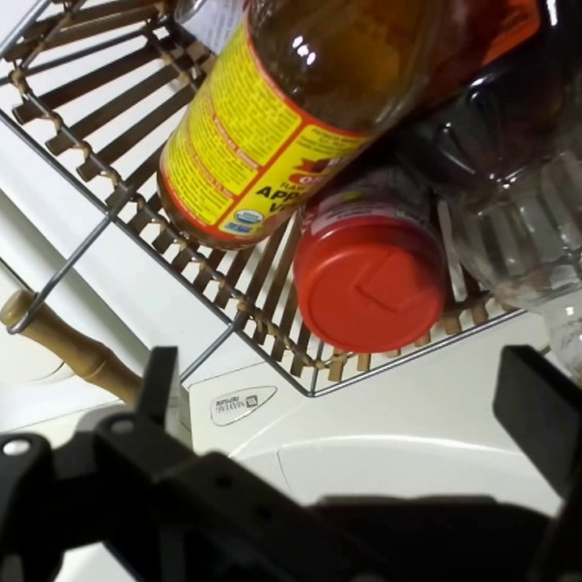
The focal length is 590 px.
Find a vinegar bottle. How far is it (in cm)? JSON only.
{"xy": [258, 137], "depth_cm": 22.5}
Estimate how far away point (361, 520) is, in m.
0.091
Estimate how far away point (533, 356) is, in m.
0.147
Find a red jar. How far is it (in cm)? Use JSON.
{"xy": [371, 282], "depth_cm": 23.9}
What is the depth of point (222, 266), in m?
0.338
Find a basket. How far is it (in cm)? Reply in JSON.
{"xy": [100, 169], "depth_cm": 29.0}
